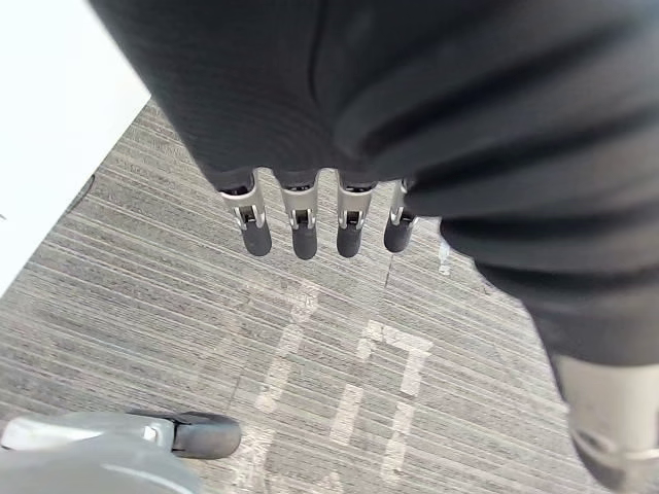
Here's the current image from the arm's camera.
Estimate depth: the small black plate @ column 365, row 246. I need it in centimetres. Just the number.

no small black plate in view

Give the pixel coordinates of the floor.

column 154, row 309

